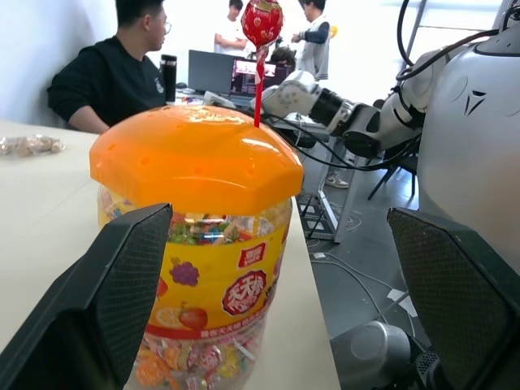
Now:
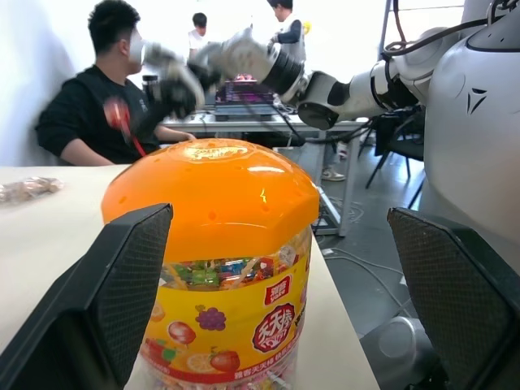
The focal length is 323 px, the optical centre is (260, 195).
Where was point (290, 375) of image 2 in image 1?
[255, 348]
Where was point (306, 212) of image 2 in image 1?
[289, 184]
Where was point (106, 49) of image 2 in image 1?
[130, 22]
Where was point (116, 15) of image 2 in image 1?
out of view
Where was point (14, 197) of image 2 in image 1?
[15, 151]
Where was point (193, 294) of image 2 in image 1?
[170, 246]
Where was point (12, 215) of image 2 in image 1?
[12, 168]
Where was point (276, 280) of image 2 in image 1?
[252, 244]
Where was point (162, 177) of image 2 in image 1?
[157, 129]
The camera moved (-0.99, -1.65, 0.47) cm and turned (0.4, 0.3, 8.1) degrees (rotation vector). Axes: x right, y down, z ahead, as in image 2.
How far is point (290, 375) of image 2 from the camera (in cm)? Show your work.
In image 1: (255, 348)
Lens distortion: small
With the camera's turn undone = (255, 348) rotated by (-0.4, -0.3, -8.1) degrees = (275, 350)
Shift in y = 350 - 375 = -25 px
Pixels from centre = 350 - 195 = 155 px
Depth = (focal length * move down - pixels from centre * move ahead) / shift = (323 * (-1.65) - 155 * 0.47) / (-25) = (-532.95 - 72.85) / (-25) = -605.8 / (-25) = 24.2 cm
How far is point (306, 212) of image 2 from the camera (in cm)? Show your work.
In image 1: (289, 184)
Lens distortion: small
With the camera's turn undone = (289, 184) rotated by (-0.4, -0.3, -8.1) degrees = (286, 182)
Shift in y = 182 - 212 = -30 px
Pixels from centre = 182 - 195 = -13 px
Depth = (focal length * move down - pixels from centre * move ahead) / shift = (323 * (-1.65) - (-13) * 0.47) / (-30) = (-532.95 - (-6.11)) / (-30) = -526.84 / (-30) = 17.6 cm
